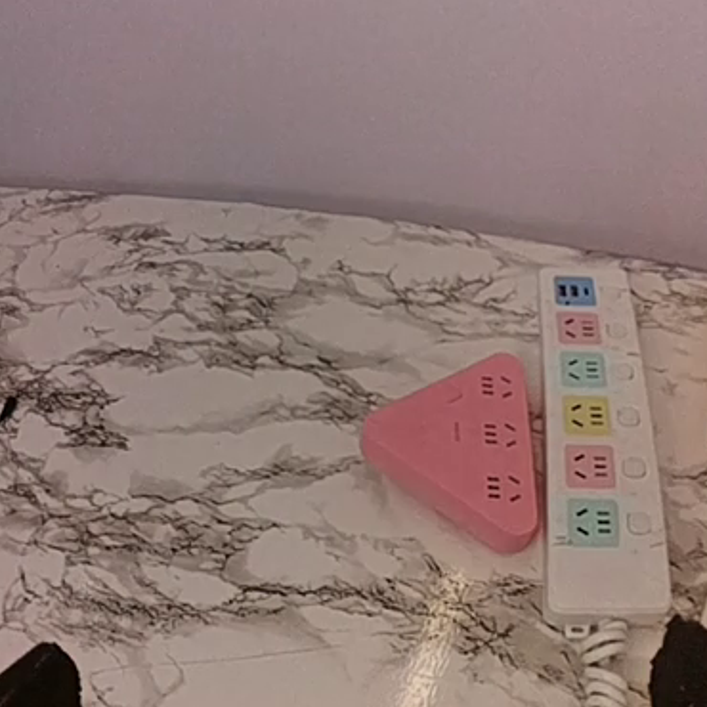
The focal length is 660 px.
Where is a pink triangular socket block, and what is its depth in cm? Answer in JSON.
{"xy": [453, 442], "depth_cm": 43.5}
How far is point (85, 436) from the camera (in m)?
0.530
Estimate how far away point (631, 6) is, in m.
0.431
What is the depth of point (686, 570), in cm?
38.5
